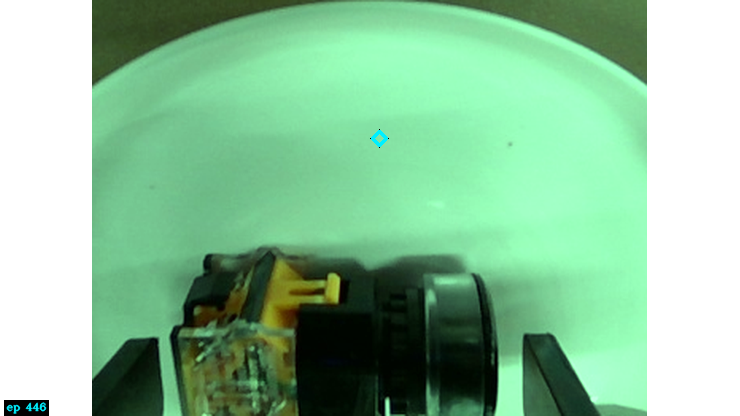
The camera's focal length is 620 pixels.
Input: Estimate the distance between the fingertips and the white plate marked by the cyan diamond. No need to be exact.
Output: approximately 0.06 meters
